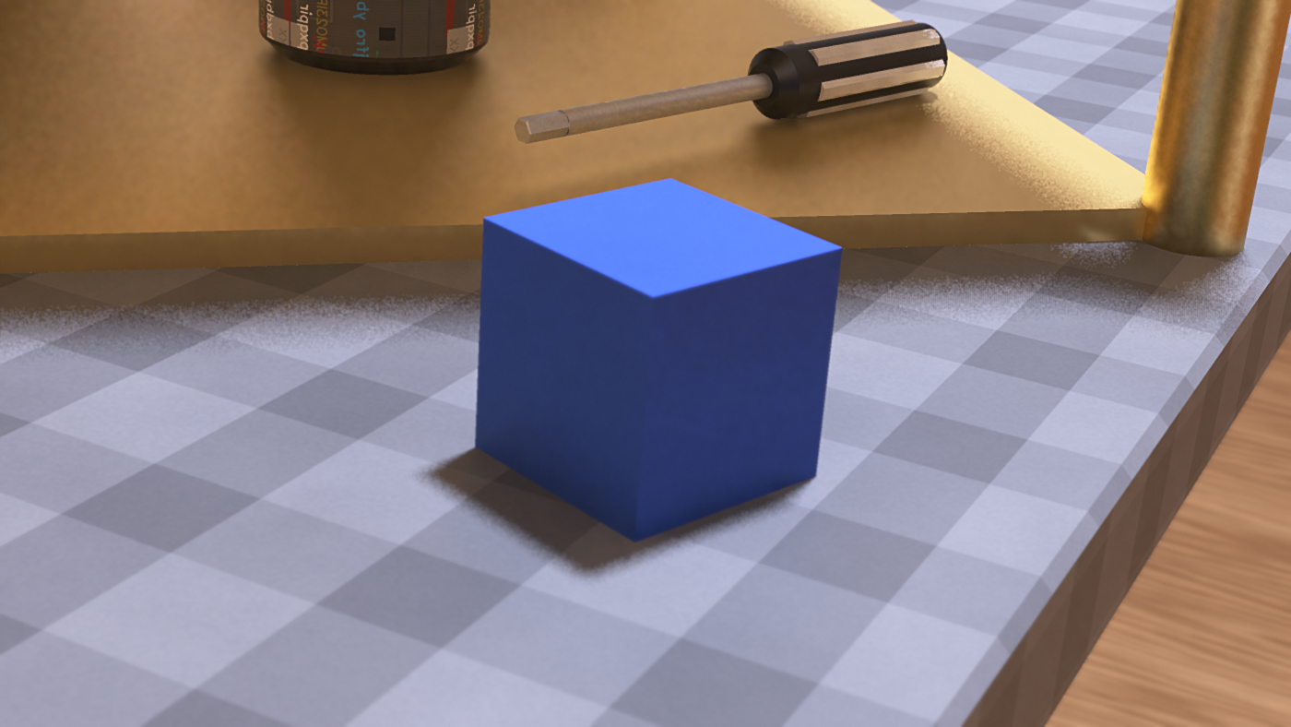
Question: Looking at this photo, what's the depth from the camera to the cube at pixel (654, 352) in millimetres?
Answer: 246

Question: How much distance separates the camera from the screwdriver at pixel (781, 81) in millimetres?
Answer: 413

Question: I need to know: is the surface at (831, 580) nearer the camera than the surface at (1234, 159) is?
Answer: Yes.

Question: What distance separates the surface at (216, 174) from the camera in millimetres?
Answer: 363

